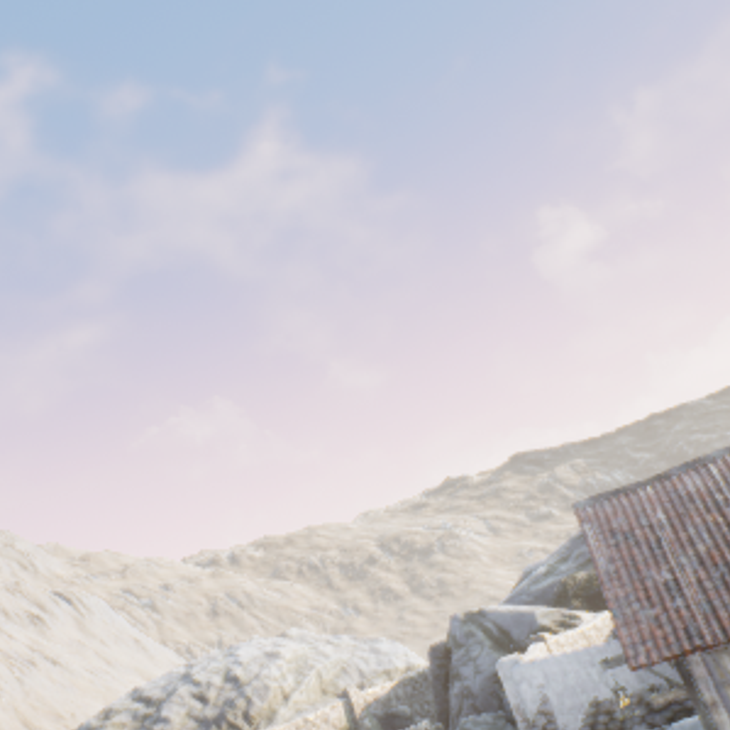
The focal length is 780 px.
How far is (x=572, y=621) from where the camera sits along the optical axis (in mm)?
31074

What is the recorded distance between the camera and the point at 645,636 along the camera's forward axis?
1465 cm

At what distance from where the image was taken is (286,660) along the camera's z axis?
3963 centimetres

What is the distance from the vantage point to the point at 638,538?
54.0 ft

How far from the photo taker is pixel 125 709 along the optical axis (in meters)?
38.5

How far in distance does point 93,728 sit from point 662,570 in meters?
31.3

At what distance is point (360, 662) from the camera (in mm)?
41004

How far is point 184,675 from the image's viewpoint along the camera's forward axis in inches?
1594

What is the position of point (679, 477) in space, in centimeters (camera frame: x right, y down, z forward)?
(652, 227, 1727)

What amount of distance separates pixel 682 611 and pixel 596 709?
715cm

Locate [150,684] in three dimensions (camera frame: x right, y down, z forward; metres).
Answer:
(-11.44, 16.47, 40.94)

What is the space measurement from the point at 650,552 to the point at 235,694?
26.2m

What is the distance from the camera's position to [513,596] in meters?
36.0

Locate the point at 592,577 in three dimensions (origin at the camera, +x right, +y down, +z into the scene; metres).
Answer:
(9.75, 9.15, 36.00)

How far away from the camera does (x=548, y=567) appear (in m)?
36.7

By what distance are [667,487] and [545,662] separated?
6748 millimetres
